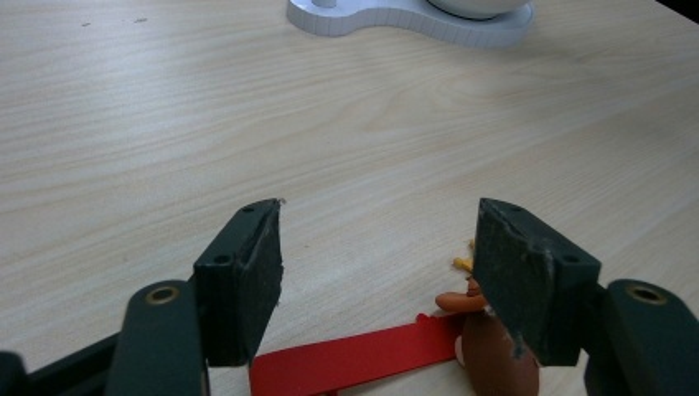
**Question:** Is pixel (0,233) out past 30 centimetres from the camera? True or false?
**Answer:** False.

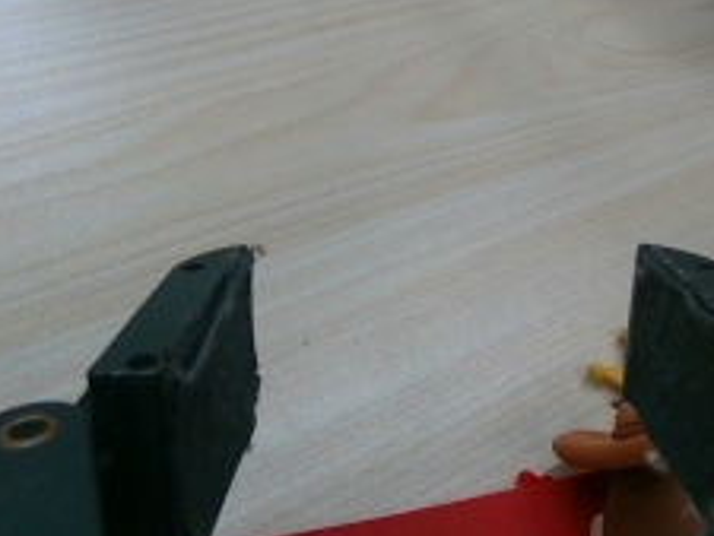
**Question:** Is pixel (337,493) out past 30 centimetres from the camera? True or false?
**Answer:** False.

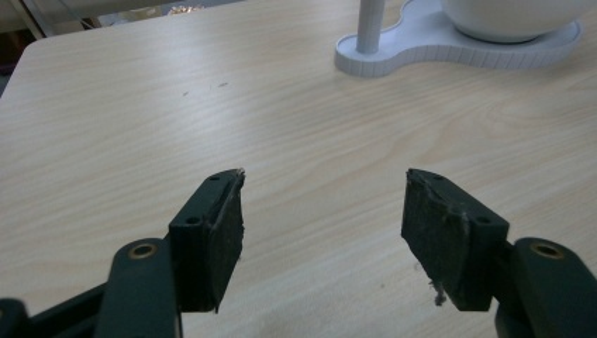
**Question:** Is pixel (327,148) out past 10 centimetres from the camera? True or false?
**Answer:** True.

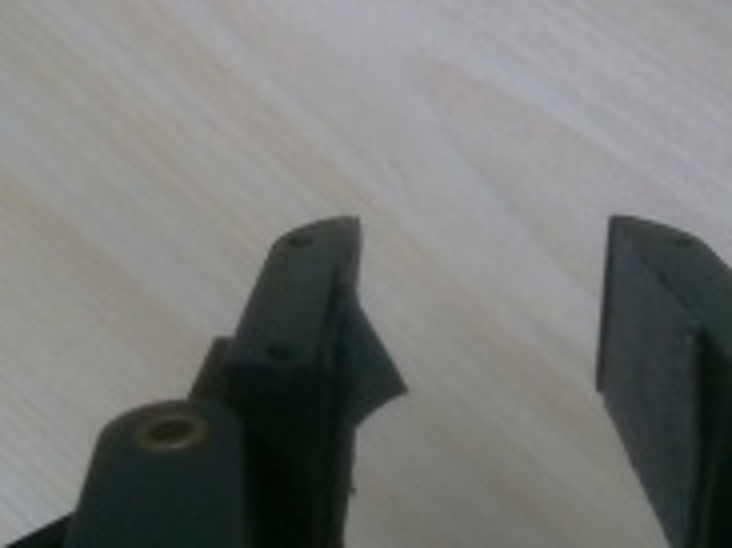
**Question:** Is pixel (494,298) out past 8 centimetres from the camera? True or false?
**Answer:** True.

